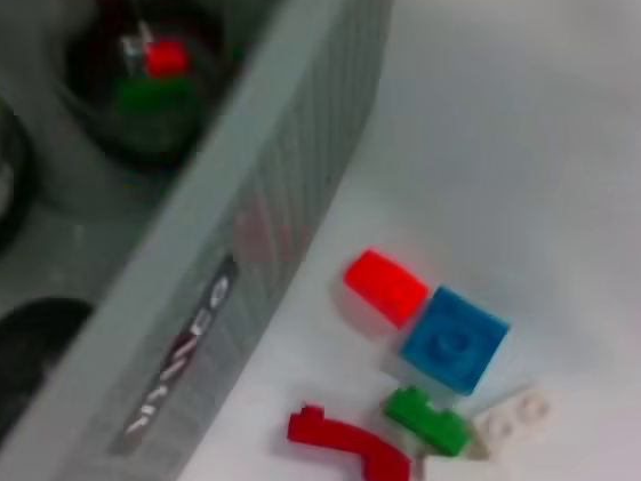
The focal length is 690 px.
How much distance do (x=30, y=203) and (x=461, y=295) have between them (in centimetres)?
18.8

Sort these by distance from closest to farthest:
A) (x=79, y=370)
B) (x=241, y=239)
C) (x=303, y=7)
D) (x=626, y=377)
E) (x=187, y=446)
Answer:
(x=79, y=370)
(x=303, y=7)
(x=241, y=239)
(x=187, y=446)
(x=626, y=377)

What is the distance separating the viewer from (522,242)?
301 mm

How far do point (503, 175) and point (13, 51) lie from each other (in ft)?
0.76

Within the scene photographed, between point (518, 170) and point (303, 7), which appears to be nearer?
point (303, 7)

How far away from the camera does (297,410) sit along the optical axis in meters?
0.28

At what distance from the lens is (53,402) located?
123 millimetres

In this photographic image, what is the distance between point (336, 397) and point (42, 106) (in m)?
0.18

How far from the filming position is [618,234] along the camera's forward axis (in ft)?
0.99

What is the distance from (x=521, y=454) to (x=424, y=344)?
0.182 ft

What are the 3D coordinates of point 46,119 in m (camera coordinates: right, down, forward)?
(-0.124, -0.055, 0.314)

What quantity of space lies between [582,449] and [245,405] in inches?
5.20

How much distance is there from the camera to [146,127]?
0.862 ft

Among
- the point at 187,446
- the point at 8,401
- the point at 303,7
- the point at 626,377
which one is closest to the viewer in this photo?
the point at 303,7

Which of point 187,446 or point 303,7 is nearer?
point 303,7

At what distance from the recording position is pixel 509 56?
329 millimetres

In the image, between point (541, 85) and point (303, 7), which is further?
point (541, 85)

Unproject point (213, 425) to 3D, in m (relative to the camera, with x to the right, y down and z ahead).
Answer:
(-0.043, 0.074, 0.275)

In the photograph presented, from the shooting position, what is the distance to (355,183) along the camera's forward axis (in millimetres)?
309

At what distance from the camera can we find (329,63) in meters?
0.19

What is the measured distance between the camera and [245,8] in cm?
32.8

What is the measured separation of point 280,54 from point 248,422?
0.17m

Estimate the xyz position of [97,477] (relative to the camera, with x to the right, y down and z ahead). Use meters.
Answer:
(-0.054, 0.058, 0.168)
